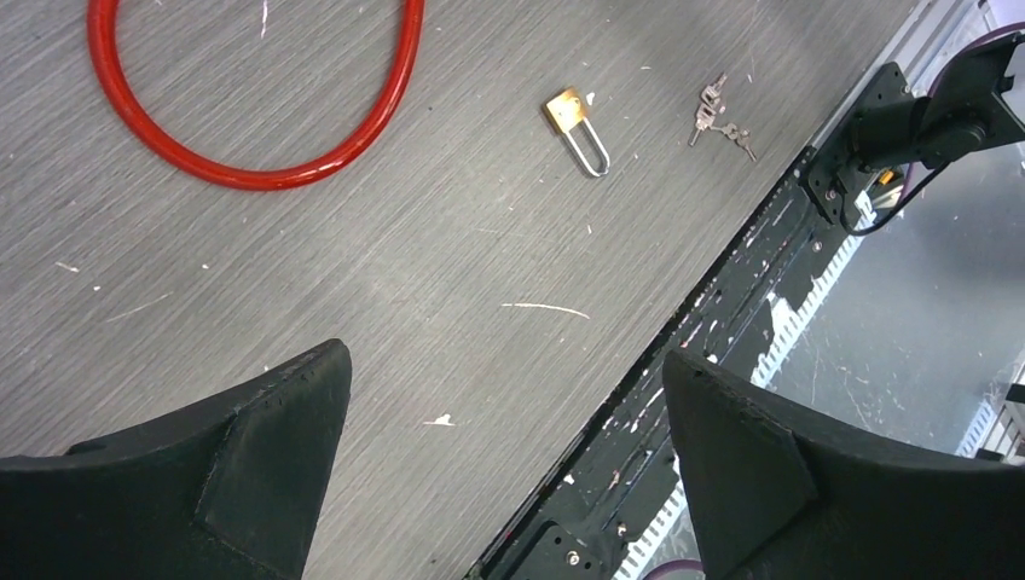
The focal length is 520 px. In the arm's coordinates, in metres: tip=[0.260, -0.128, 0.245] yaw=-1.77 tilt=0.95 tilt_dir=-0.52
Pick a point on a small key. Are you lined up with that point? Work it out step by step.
Small key: pixel (745, 133)
Where the gripper would land if it went straight down: (375, 321)
Gap right in the picture ~ 0.337 m
Gap up in the picture ~ 0.170 m
Picture right, in the arm's axes = (cos(yaw), sin(yaw)) = (cos(-1.77), sin(-1.77)) = (-0.198, -0.980)
Picture up, in the arm's axes = (-sin(yaw), cos(yaw)) = (0.980, -0.198)
Move = gap right * picture right + gap up * picture up = 0.337 * (-0.198, -0.980) + 0.170 * (0.980, -0.198) = (0.100, -0.364) m
Target = tip + move = (0.260, -0.128) + (0.100, -0.364) = (0.360, -0.492) m
Distance to move = sqrt(0.100**2 + (-0.364)**2) = 0.377 m
Lined up (within 0.02 m)? 0.377 >= 0.02, so no
